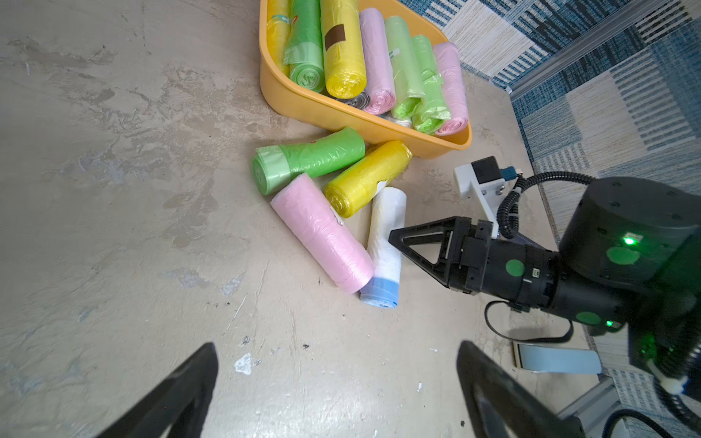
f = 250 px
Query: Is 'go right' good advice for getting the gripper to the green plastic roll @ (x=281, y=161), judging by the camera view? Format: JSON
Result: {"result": "no"}
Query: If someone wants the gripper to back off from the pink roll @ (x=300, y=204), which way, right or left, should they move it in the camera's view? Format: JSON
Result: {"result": "right"}
